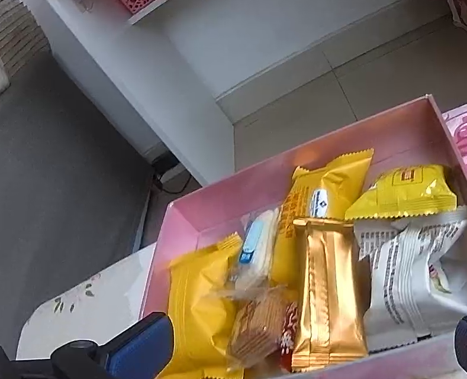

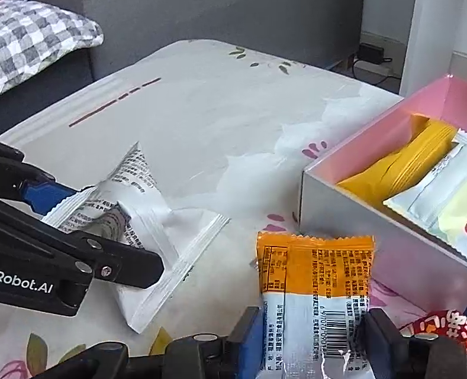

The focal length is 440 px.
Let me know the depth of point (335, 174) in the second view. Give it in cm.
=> 25.3 centimetres
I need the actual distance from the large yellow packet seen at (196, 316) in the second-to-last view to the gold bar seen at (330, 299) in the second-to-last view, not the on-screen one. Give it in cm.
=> 10.2 centimetres
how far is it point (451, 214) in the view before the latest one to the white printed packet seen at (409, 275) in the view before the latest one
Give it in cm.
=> 4.9 centimetres
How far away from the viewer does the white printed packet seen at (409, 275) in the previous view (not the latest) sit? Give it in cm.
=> 21.5 centimetres
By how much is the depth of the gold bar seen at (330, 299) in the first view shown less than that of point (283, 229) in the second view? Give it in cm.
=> 3.6 centimetres
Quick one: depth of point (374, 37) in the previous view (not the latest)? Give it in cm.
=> 112.8 centimetres
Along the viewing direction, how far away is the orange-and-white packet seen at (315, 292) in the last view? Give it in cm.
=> 13.5 centimetres
